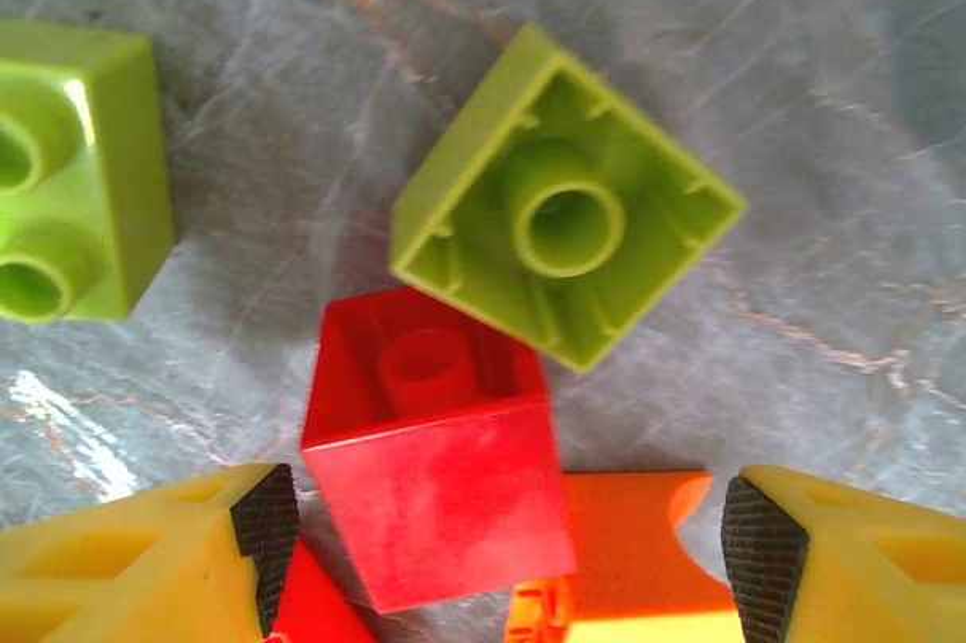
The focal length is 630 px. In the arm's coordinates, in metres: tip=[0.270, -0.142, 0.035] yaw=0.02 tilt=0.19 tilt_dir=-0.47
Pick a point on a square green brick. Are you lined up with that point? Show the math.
Square green brick: pixel (557, 212)
Where the gripper would land: (509, 494)
Offset right in the picture ≈ 0.009 m
Offset up in the picture ≈ 0.040 m
Picture right, in the arm's axes = (cos(yaw), sin(yaw)) = (cos(0.02), sin(0.02)) = (1.000, 0.020)
Picture up, in the arm's axes = (-sin(yaw), cos(yaw)) = (-0.020, 1.000)
Move = offset right · picture right + offset up · picture up = 0.009 · (1.000, 0.020) + 0.040 · (-0.020, 1.000) = (0.008, 0.040) m
New position = tip + move = (0.270, -0.142) + (0.008, 0.040) = (0.278, -0.102) m
Distance to move = √(0.008² + 0.040²) = 0.041 m
Lined up (within 0.02 m)? 0.041 ≥ 0.02, so no
